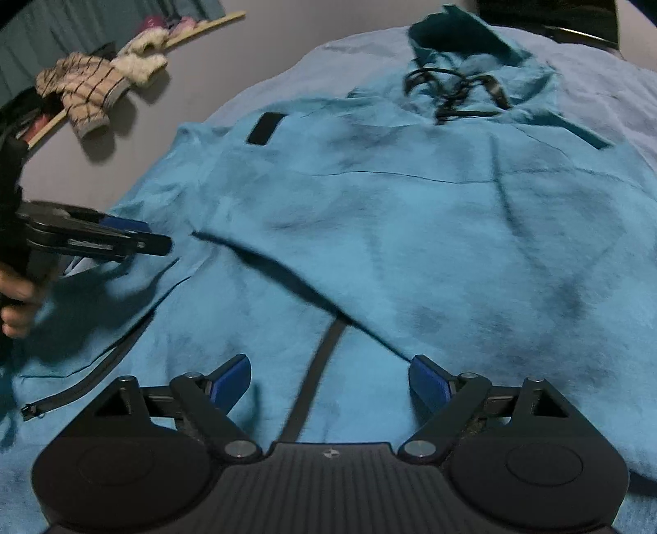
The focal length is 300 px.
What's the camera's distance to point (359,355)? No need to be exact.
7 inches.
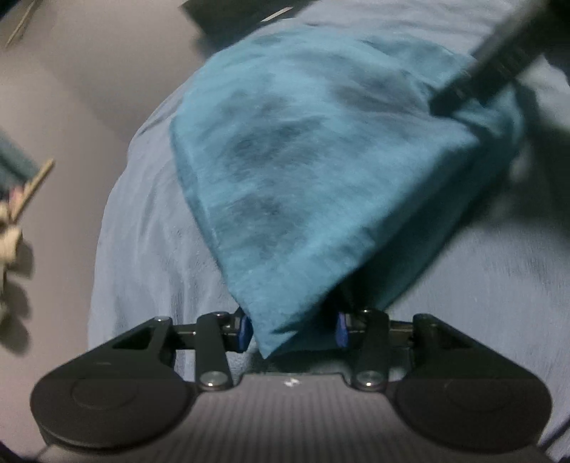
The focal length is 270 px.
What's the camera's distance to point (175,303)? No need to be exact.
10 inches.
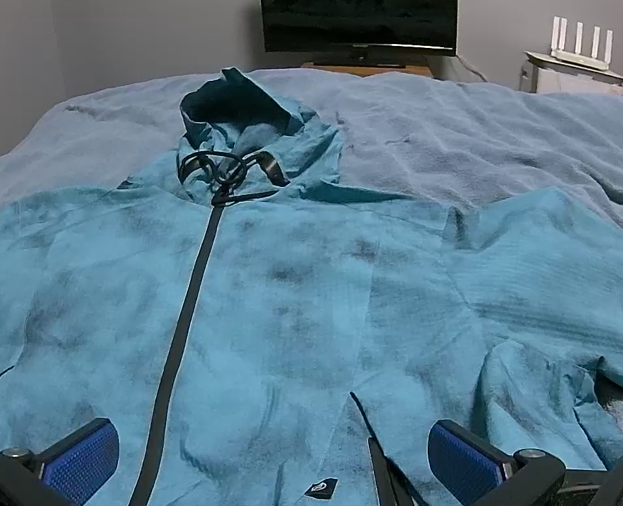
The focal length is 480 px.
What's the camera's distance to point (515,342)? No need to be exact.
14 inches.
